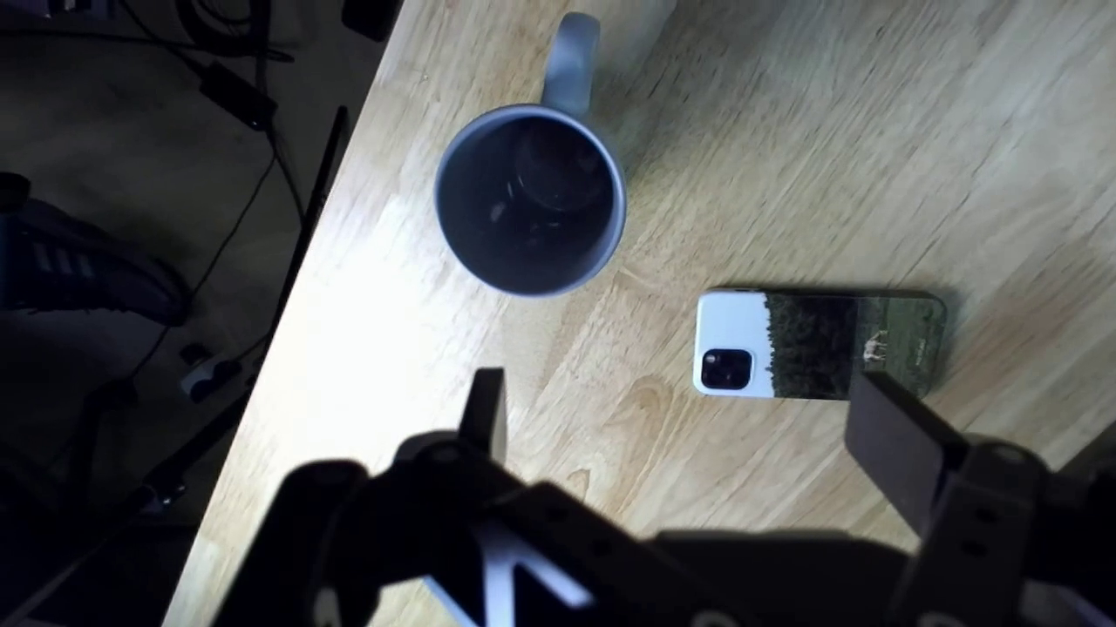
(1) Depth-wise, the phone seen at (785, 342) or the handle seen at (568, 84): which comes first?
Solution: handle
